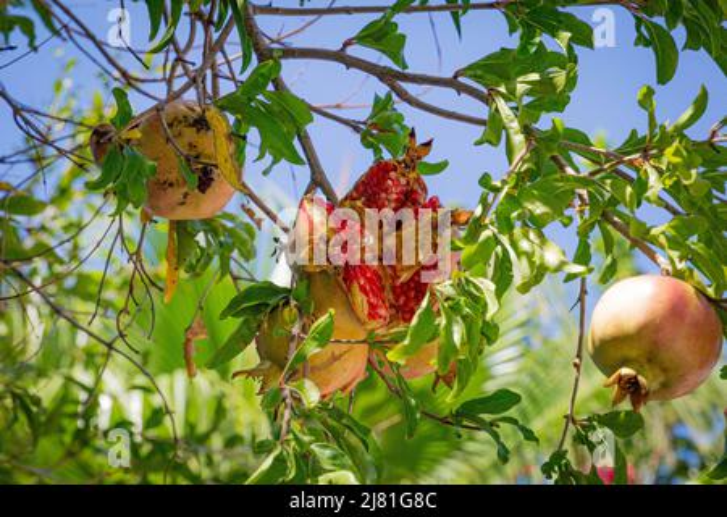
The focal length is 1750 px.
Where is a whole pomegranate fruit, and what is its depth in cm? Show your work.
Pixel: (168, 160)
Endpoints: (139, 120), (222, 209)
Span in the image = sqrt((222 - 139)**2 + (209 - 120)**2) = 122 px
True span ~ 8.2 cm
Distance from the camera = focal length * true span / span in the image = 1750 * 8.2 / 122 = 117.6 cm
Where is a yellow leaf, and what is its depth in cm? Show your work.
Pixel: (225, 149)
Endpoints: (212, 109), (243, 193)
Span in the image = sqrt((243 - 212)**2 + (193 - 109)**2) = 90 px
True span ~ 5.9 cm
Distance from the camera = focal length * true span / span in the image = 1750 * 5.9 / 90 = 114.7 cm
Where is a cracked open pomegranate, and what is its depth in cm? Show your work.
Pixel: (352, 280)
Endpoints: (320, 390), (411, 138)
Span in the image = sqrt((411 - 320)**2 + (390 - 138)**2) = 268 px
True span ~ 16.8 cm
Distance from the camera = focal length * true span / span in the image = 1750 * 16.8 / 268 = 109.7 cm
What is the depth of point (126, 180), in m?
1.124
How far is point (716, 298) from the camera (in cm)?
107.7
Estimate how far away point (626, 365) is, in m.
1.052
